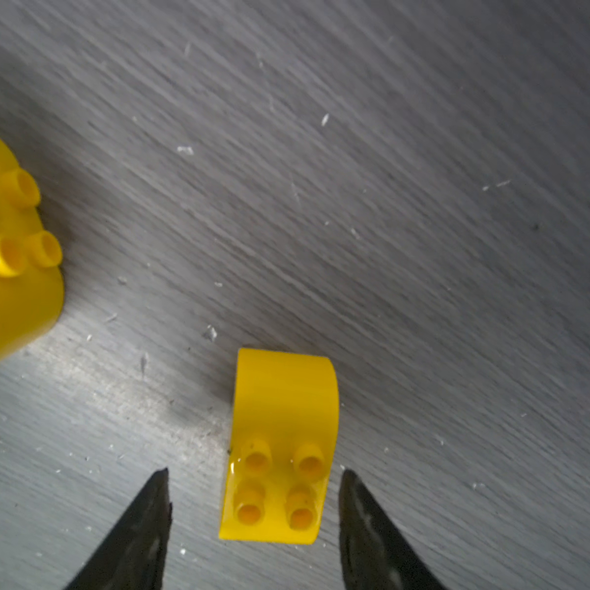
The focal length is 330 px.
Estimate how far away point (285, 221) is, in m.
0.103
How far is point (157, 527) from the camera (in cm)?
7.8
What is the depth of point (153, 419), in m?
0.113
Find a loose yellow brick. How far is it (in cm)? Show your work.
Location: (279, 403)
Edge pixels: (230, 443), (333, 454)
Span in pixels = sqrt((333 - 230)^2 + (454 - 443)^2) = 104 px
Real span: about 3.0 cm
Depth = focal length * real span / span in pixels = 330 * 3.0 / 104 = 9.5 cm
